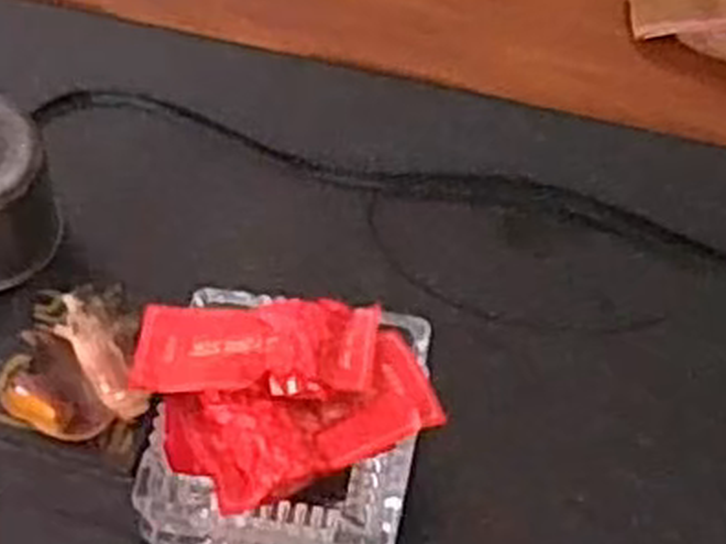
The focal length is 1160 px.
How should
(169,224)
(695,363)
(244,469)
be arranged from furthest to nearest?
(169,224)
(695,363)
(244,469)

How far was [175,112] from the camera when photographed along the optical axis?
724 millimetres

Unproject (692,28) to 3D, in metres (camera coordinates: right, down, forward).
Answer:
(0.200, -0.148, 0.710)

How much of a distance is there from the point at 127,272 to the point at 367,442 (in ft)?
0.728

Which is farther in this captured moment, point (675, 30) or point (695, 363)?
point (675, 30)

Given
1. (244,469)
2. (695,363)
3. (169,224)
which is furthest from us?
(169,224)

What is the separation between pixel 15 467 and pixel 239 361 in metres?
0.150

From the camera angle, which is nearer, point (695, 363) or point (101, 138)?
point (695, 363)

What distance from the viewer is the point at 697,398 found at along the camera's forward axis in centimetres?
62.3

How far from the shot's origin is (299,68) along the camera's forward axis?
0.735 m

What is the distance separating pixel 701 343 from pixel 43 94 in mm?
421

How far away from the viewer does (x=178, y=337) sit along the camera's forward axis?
0.552 m

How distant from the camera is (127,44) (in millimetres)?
744

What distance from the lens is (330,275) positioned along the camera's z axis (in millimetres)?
669

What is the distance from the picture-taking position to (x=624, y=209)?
0.689 meters

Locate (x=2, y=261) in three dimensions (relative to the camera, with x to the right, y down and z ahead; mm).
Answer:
(-203, -6, 648)

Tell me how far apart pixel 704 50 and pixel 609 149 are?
0.084m

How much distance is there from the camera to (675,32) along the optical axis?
0.715 meters

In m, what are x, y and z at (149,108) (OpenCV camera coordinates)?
(-0.133, -0.102, 0.724)

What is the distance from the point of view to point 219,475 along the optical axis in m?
0.515

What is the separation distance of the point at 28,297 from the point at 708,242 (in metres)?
0.394

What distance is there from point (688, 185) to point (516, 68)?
0.424 ft

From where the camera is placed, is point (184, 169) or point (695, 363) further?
point (184, 169)
